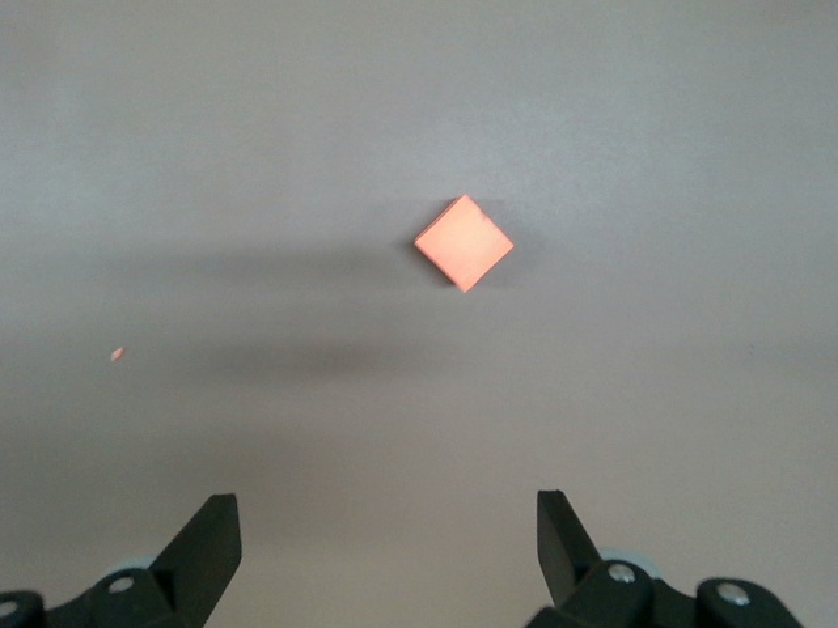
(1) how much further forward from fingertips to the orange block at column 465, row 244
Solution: 0.298 meters.
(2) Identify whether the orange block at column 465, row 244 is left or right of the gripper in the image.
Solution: Right.
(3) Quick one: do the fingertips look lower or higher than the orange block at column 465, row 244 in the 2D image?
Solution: Lower.
